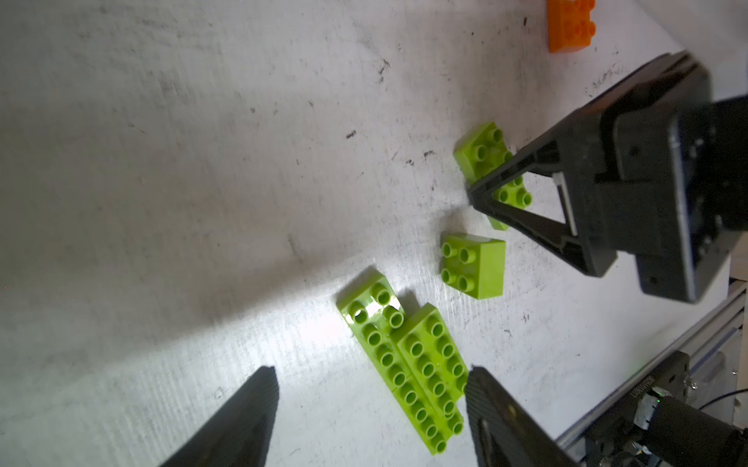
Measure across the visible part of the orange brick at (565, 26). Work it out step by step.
True size ≈ 3.3 cm
Opposite edges: (547, 26), (595, 26)
Apparent size = 595 - 547 = 48 px
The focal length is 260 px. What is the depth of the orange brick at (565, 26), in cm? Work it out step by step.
Distance = focal length · true size / apparent size = 260 · 3.3 / 48 = 17.9 cm
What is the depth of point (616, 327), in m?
0.271
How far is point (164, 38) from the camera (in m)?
0.107
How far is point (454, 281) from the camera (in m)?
0.165
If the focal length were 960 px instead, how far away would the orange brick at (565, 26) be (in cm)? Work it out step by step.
Distance = focal length · true size / apparent size = 960 · 3.3 / 48 = 66.0 cm
